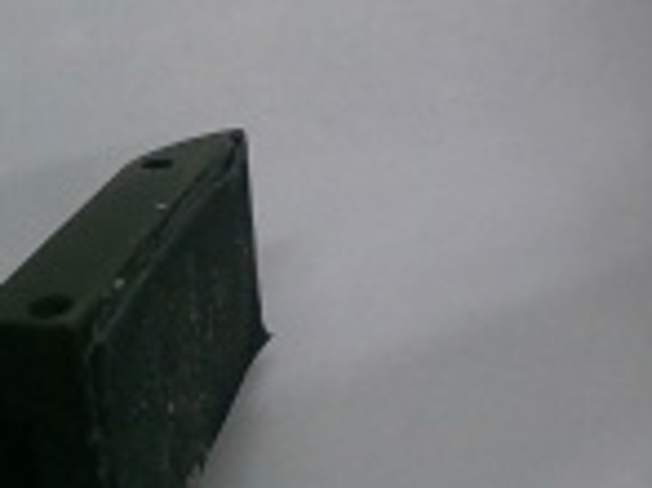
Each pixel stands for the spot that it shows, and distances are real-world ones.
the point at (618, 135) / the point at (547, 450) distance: 0.051 m
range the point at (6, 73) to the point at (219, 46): 0.025 m
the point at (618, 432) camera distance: 0.122 m
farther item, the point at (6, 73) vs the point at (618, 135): The point at (618, 135)
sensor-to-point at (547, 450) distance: 0.118 m
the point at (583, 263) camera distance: 0.132 m
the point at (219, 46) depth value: 0.128 m
